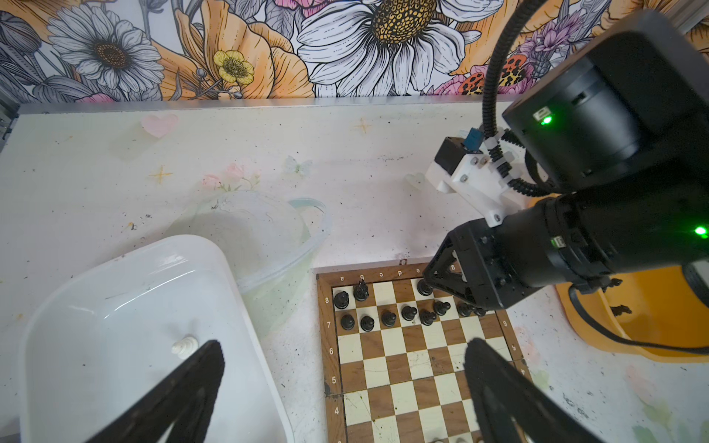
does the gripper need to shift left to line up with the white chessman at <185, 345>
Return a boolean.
true
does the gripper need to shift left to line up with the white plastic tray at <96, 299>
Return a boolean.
true
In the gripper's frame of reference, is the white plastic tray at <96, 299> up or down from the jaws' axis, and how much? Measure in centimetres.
down: 10.1
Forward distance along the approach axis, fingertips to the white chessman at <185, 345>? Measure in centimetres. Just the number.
11.4
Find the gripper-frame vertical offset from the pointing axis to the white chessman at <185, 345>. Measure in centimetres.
down: 14.3
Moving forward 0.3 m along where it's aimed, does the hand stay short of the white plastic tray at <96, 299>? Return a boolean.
false
